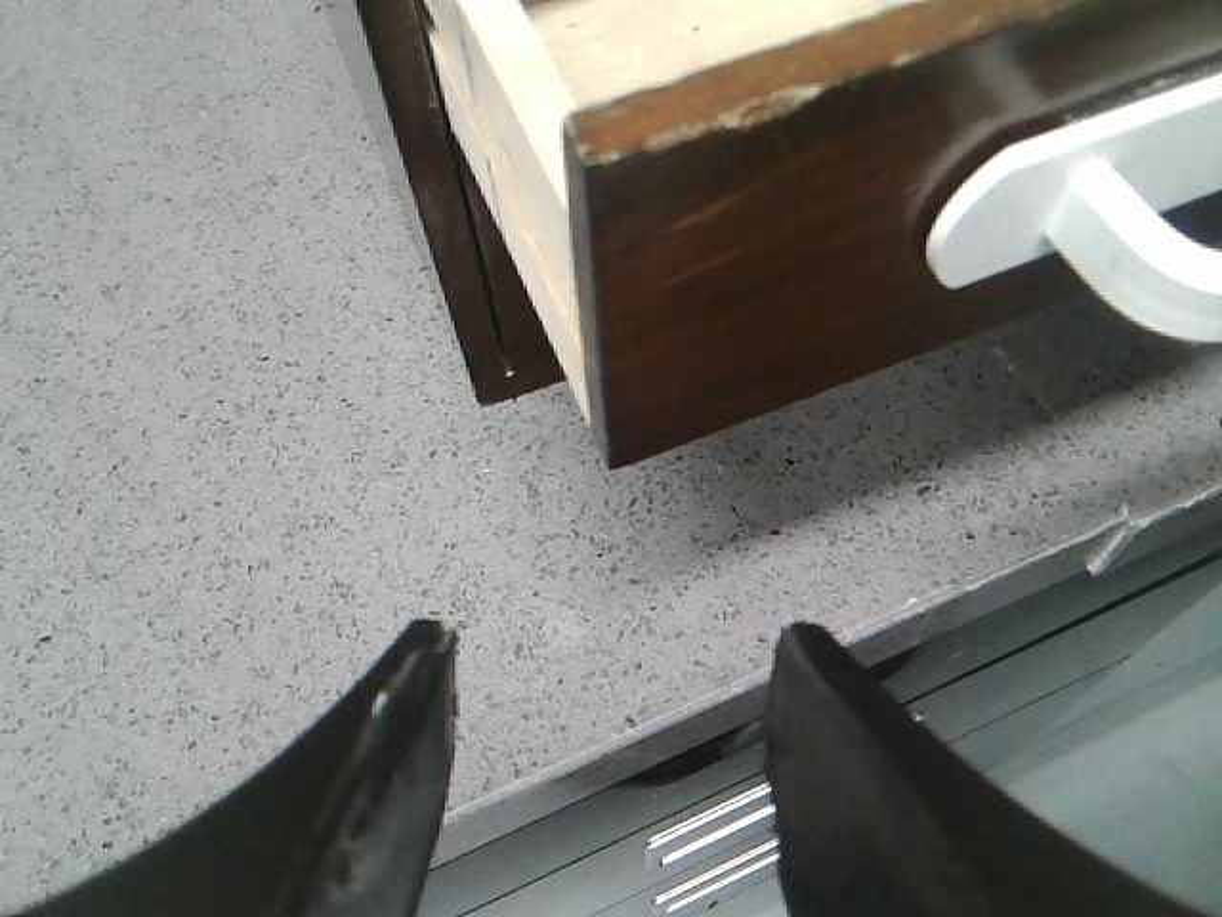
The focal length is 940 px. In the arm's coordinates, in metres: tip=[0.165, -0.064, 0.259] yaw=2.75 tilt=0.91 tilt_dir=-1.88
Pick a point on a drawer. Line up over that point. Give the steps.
Drawer: at (764, 287)
Spot straight below the gripper: (645, 852)
Gap right in the image ≈ 0.022 m
Gap up in the image ≈ 0.059 m
Image right, in the arm's axes = (cos(yaw), sin(yaw)) = (cos(2.75), sin(2.75)) = (-0.924, 0.382)
Image up, in the arm's axes = (-sin(yaw), cos(yaw)) = (-0.382, -0.924)
Move = gap right · image right + gap up · image up = 0.022 · (-0.924, 0.382) + 0.059 · (-0.382, -0.924) = (-0.043, -0.046) m
Target = tip + move = (0.165, -0.064) + (-0.043, -0.046) = (0.122, -0.110) m
Distance to move = √((-0.043)² + (-0.046)²) = 0.063 m
Lined up already (within 0.02 m)? 0.063 ≥ 0.02, so no
